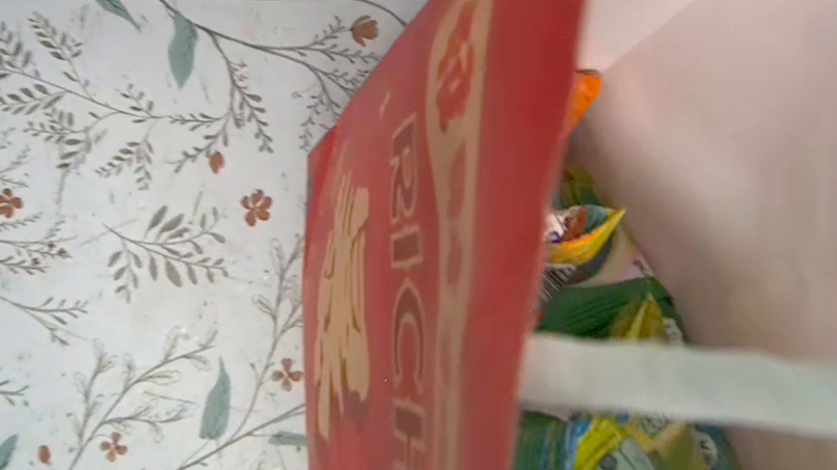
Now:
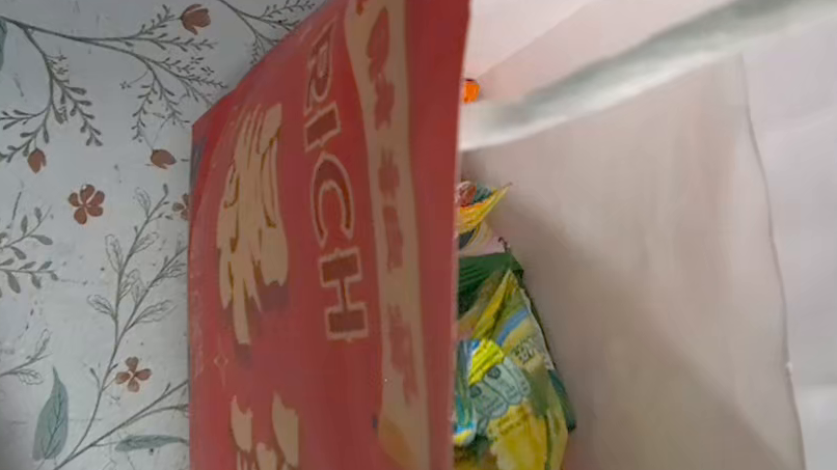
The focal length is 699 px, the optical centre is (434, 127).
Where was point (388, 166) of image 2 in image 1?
moved
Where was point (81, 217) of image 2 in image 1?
[251, 219]
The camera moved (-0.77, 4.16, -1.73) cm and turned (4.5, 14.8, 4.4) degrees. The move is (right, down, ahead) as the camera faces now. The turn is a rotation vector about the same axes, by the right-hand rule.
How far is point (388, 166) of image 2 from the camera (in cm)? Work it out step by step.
Match in image 1: it moved, so can't triangulate
Depth ~ 10.4 cm
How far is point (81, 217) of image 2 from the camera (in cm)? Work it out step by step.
Match in image 1: (251, 219)
Lens distortion: small
With the camera's turn undone = (251, 219) rotated by (-4.5, -14.8, -4.4) degrees = (46, 312)
Disparity in y = 312 - 217 = 95 px
Pixels from centre = 312 - 127 = 185 px
Depth = (focal length * move down - pixels from centre * move ahead) / disparity = (699 * 4.16 - 185 * (-1.73)) / 95 = (2907.84 - (-320.05)) / 95 = 3227.89 / 95 = 34.0 cm
